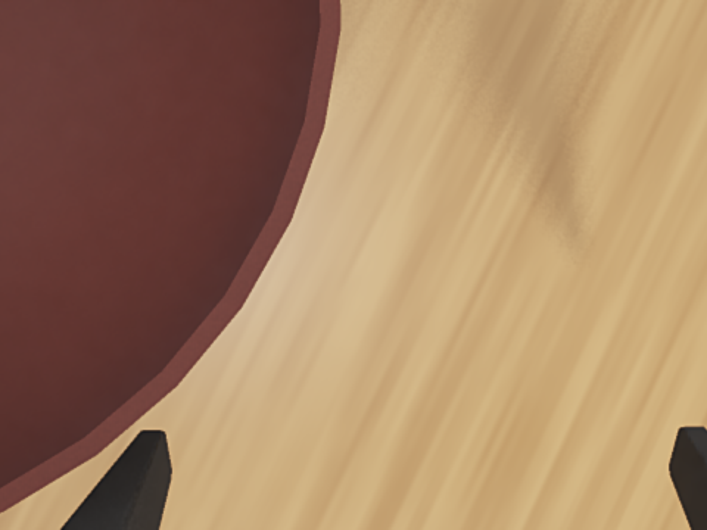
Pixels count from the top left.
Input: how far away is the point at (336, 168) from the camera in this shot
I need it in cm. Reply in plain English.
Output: That's 16.0 cm.
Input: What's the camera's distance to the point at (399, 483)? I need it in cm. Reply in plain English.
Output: Somewhere near 16.3 cm.
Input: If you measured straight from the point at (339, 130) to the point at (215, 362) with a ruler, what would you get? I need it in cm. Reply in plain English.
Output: It's about 5.3 cm.
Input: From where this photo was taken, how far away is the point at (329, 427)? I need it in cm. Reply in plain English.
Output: The camera is 16.1 cm from the point at (329, 427).
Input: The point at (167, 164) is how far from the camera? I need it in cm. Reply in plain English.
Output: Maybe 14.1 cm.
